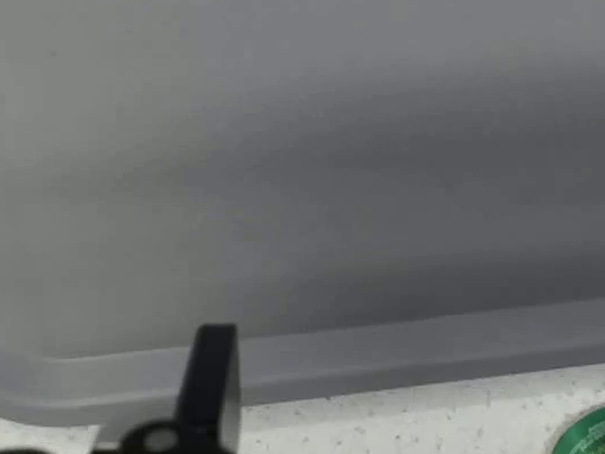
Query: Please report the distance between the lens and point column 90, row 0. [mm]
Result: Approx. 267 mm
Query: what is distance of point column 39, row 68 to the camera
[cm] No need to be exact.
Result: Approx. 27 cm
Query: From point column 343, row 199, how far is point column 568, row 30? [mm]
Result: Approx. 96 mm
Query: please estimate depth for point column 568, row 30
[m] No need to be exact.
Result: Approx. 0.29 m
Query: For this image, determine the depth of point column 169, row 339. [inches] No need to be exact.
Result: Approx. 12 in
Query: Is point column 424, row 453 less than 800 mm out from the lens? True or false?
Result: True
